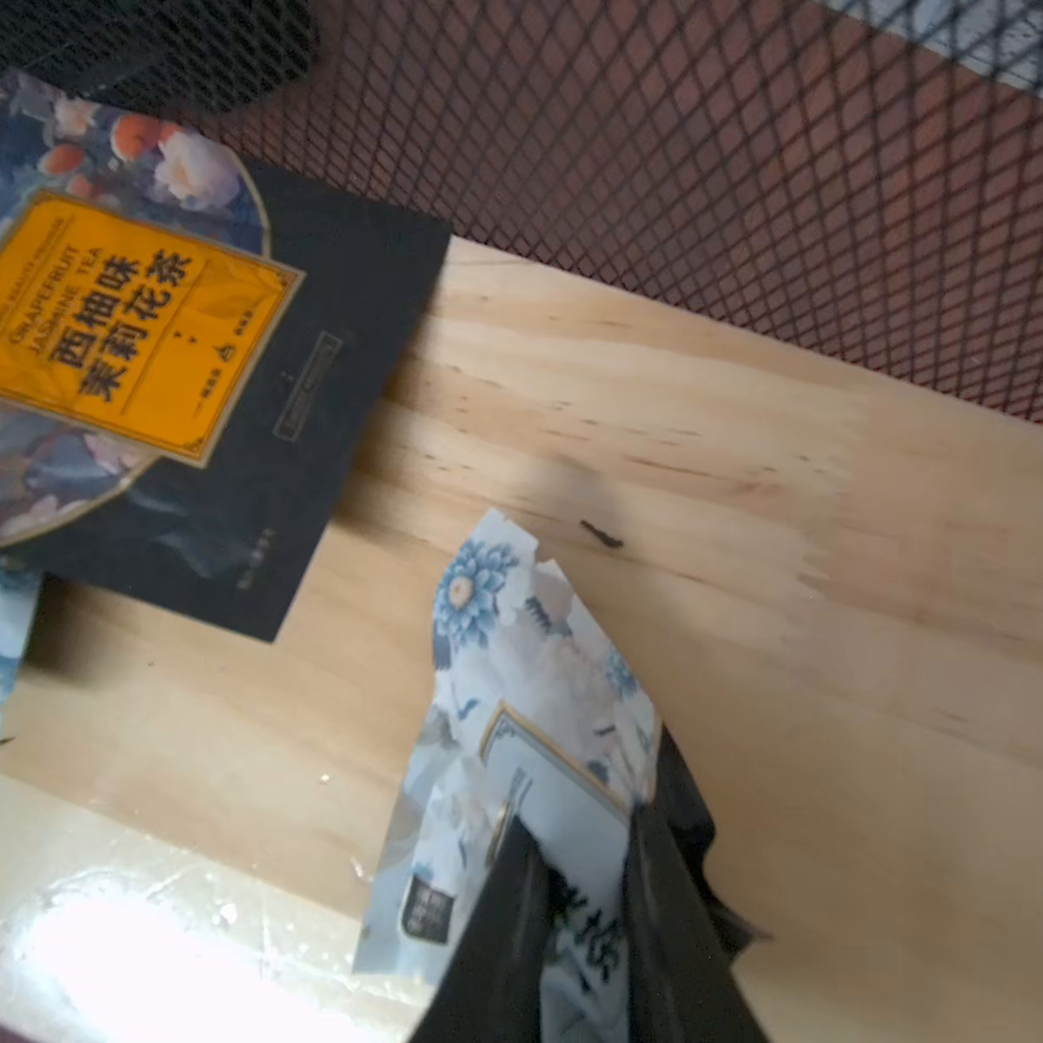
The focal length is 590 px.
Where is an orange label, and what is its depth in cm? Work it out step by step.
Location: (117, 320)
Endpoints: (78, 424), (145, 223)
Apparent size = sqrt((145 - 78)^2 + (424 - 223)^2) = 212 px
Actual size ≈ 3.8 cm
Distance = focal length * actual size / apparent size = 590 * 3.8 / 212 = 10.6 cm
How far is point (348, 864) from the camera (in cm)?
10.2
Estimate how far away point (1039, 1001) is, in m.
0.096
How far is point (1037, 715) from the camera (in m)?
0.100
